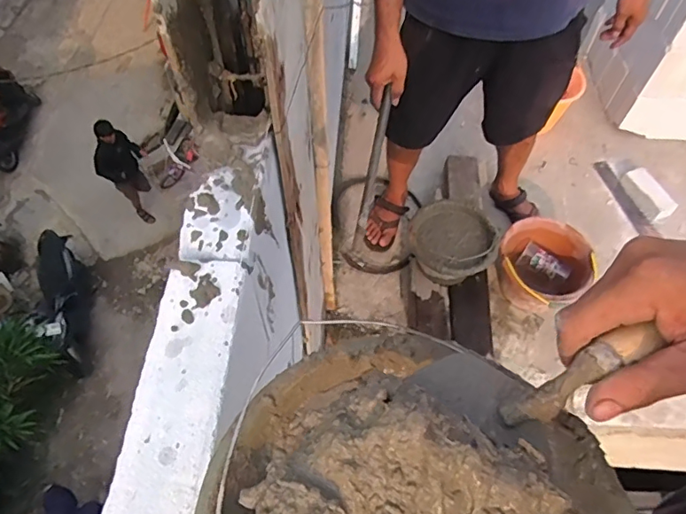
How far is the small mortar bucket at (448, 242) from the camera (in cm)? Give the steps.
Opposite edges: (407, 242), (498, 242)
Actual size ≈ 27.3 cm
Size in the image = 498 - 407 = 91 px
Focal length ≈ 510 px
Depth = focal length * actual size / size in the image = 510 * 27.3 / 91 = 153.0 cm
